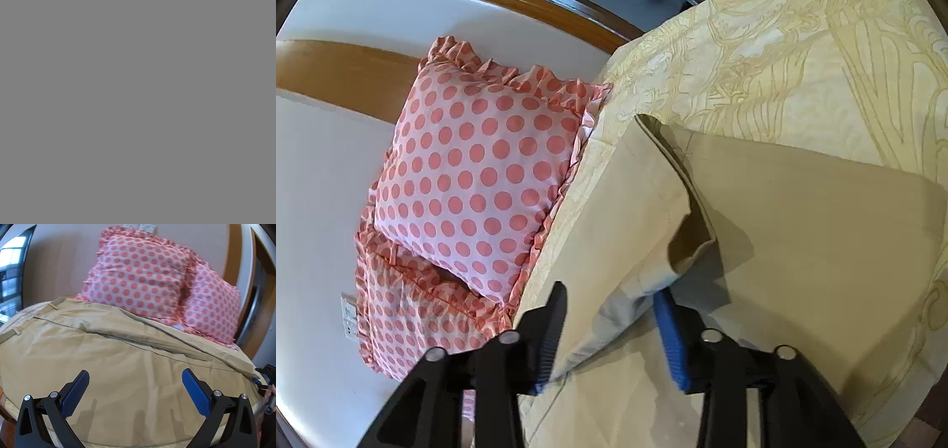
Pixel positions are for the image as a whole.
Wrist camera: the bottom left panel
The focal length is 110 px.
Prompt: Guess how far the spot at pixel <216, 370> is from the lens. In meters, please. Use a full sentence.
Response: The spot at pixel <216, 370> sits 0.265 m from the camera.

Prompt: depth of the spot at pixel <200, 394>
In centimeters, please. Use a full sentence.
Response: Seen from the camera, the spot at pixel <200, 394> lies at a depth of 6.8 cm.

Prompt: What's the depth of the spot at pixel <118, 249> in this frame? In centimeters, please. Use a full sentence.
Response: The spot at pixel <118, 249> lies at roughly 39.7 cm from the camera.

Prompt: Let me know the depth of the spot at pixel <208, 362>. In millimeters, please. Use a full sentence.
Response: The z-distance from the camera to the spot at pixel <208, 362> is 285 mm.

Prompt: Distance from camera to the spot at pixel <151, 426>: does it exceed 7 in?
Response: No

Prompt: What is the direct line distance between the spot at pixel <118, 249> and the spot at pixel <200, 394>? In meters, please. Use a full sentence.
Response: The vector from the spot at pixel <118, 249> to the spot at pixel <200, 394> has a length of 0.567 m.

